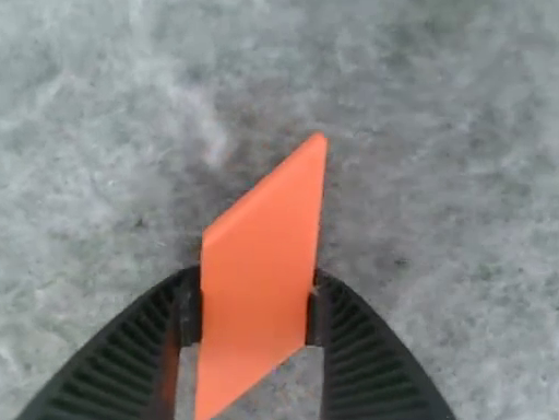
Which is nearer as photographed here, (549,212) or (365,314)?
(365,314)

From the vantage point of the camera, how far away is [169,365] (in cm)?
9.7

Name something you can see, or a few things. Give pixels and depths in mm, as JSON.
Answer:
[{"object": "orange parallelogram", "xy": [266, 236], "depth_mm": 112}]

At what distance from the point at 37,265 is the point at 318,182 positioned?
0.233ft

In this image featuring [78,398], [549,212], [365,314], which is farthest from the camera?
[549,212]

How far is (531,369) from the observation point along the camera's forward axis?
0.451 ft

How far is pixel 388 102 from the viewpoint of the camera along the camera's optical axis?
117 mm

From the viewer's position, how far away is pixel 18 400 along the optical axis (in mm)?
127

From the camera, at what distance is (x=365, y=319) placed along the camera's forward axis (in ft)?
0.349

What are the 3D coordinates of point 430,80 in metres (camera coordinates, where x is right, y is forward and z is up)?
(0.035, 0.117, 0.030)

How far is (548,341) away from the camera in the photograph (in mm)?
136

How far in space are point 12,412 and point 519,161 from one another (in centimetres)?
14.4

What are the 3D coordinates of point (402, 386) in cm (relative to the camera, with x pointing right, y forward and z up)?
(2.2, 8.9, -3.2)

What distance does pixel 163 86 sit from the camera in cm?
11.2

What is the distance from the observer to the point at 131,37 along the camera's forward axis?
0.356ft

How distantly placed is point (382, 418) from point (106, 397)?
0.046 m

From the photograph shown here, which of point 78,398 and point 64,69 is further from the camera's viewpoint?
point 64,69

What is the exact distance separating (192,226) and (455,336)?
75mm
